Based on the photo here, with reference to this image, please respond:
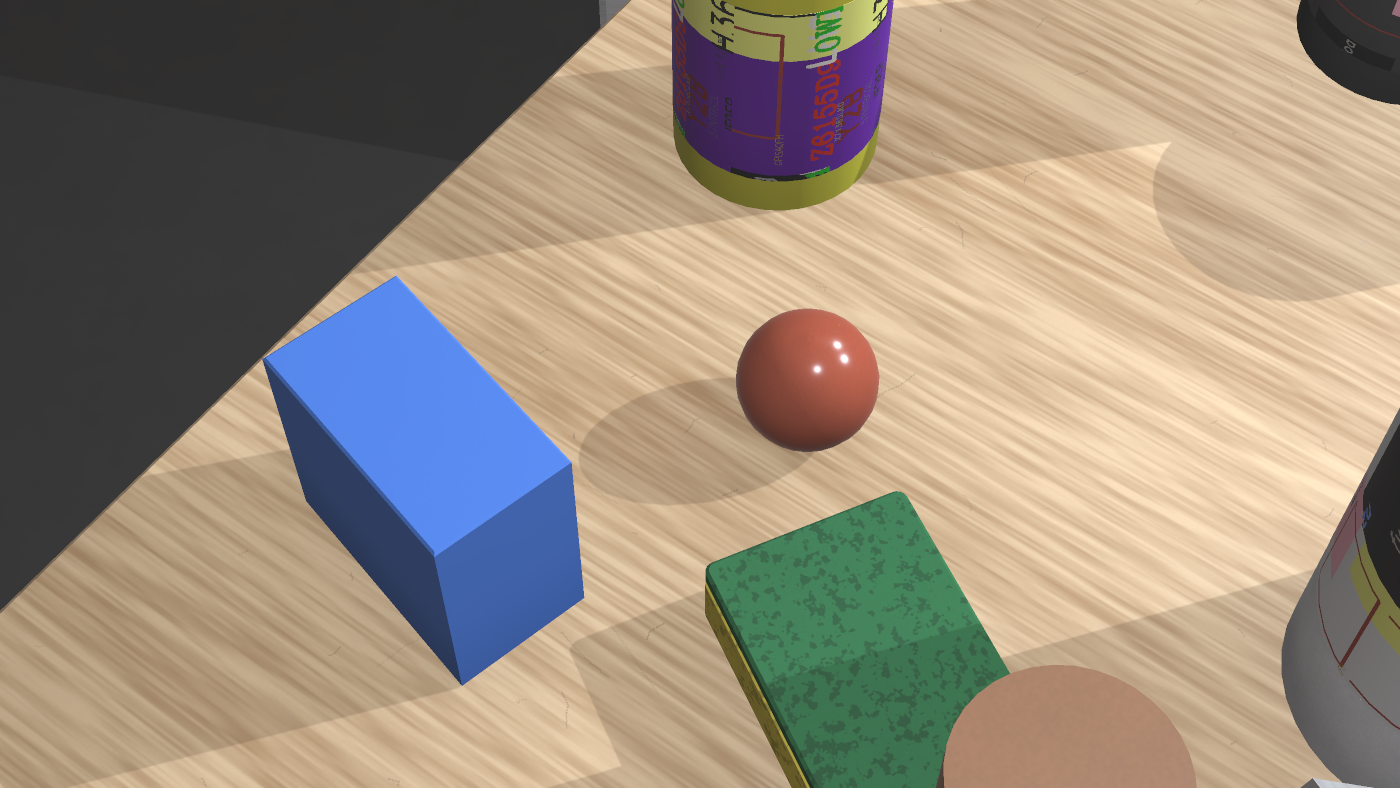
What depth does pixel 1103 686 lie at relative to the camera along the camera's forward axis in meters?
0.249

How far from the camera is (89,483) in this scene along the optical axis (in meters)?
1.553

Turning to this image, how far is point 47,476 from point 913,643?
3.750 ft

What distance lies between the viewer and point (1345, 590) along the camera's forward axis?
1.721 ft

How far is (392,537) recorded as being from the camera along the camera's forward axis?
542mm

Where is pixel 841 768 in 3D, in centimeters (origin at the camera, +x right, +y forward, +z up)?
(3.7, 53.6, -9.8)

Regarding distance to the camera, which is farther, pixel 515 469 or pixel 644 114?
pixel 644 114

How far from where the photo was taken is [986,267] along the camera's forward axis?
66.2 cm

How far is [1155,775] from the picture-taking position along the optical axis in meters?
0.243

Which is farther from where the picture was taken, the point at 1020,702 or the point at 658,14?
the point at 658,14

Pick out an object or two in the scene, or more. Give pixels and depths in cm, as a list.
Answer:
- ball [807, 380]: 59.0 cm

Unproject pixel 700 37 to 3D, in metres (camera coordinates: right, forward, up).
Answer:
(0.000, 0.622, 0.108)

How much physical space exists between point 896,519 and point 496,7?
52.30 inches

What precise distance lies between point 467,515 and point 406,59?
4.355 ft

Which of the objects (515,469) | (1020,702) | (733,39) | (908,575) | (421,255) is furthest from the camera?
(421,255)

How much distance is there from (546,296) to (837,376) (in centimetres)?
11.2

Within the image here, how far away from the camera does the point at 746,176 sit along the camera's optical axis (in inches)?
26.07

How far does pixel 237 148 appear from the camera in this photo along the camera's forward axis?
1.736 m
